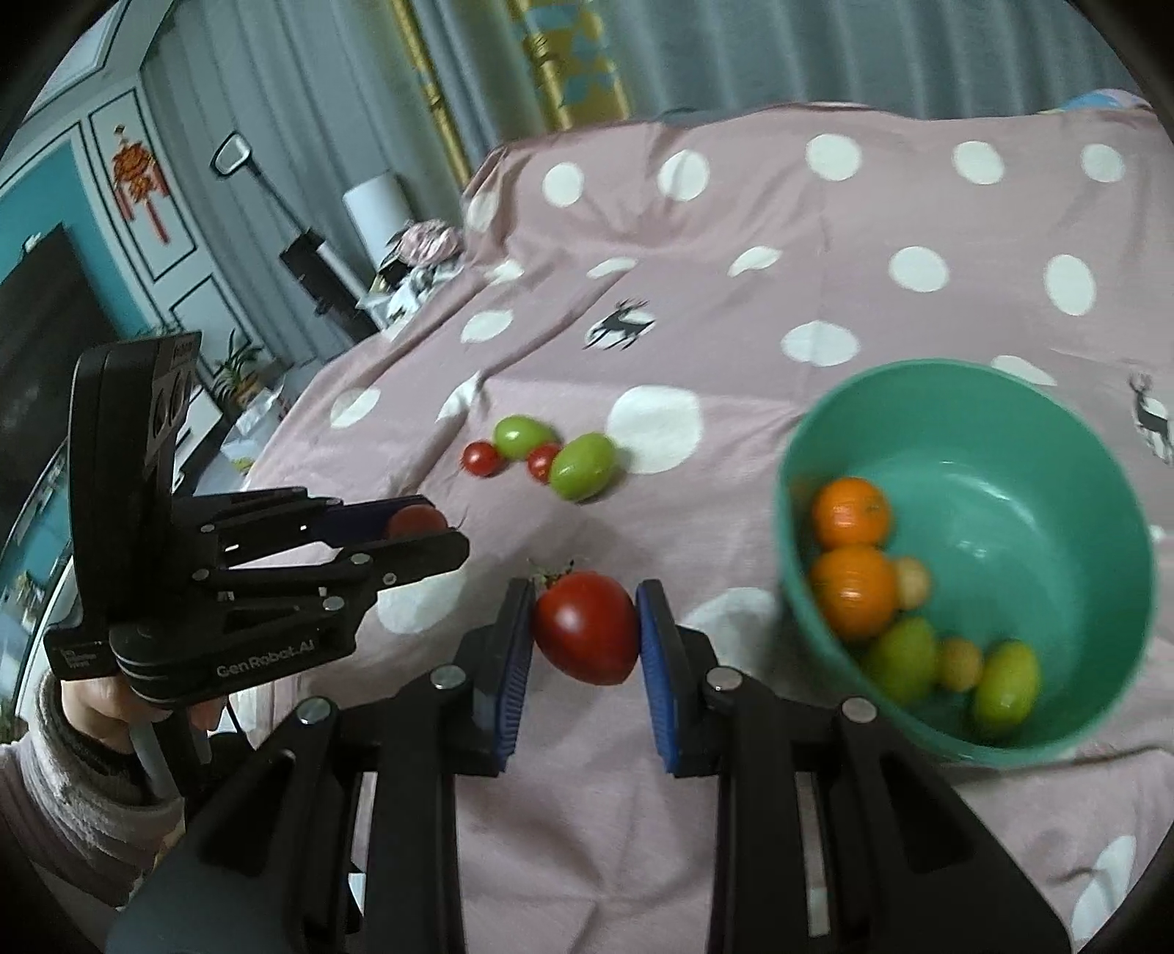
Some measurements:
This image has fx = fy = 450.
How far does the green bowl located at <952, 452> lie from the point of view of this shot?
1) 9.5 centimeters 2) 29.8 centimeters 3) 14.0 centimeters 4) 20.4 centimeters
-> 4)
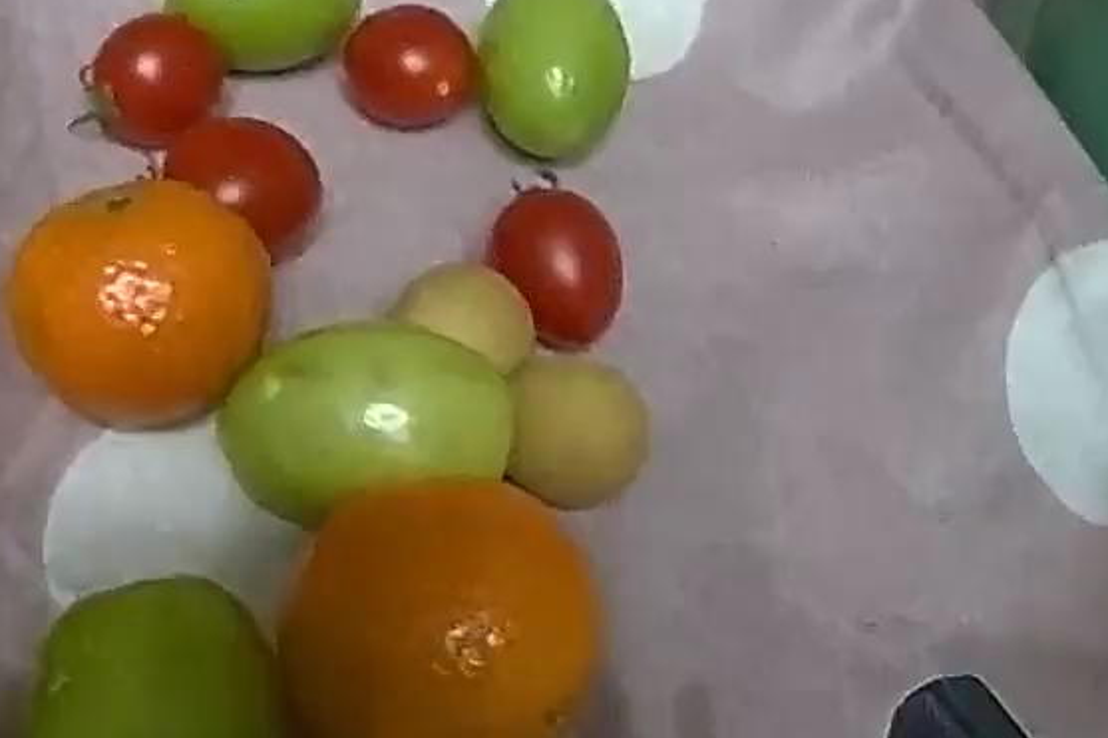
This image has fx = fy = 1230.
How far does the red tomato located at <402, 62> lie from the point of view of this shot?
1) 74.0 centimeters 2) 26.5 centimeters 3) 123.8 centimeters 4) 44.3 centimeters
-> 2)
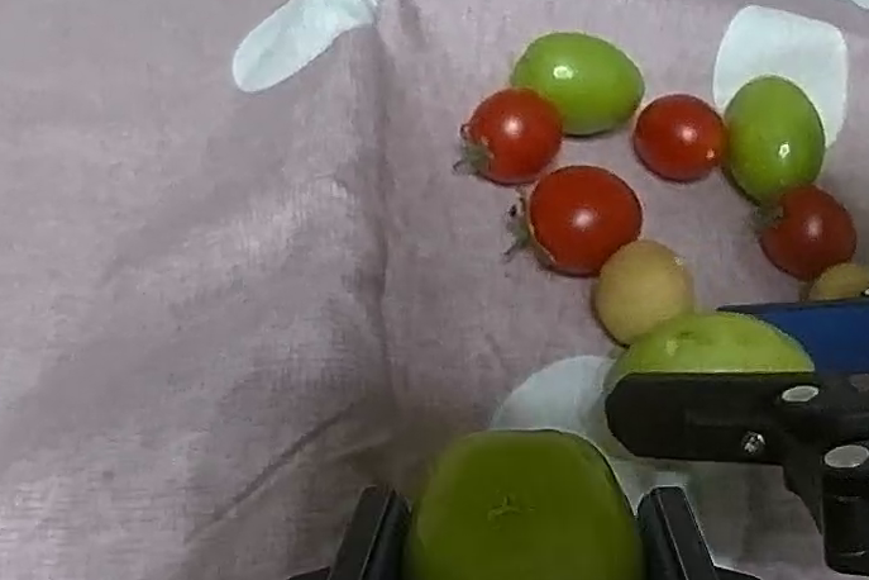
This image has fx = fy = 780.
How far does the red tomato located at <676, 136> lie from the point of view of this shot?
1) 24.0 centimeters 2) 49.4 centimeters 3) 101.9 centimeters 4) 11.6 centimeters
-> 1)
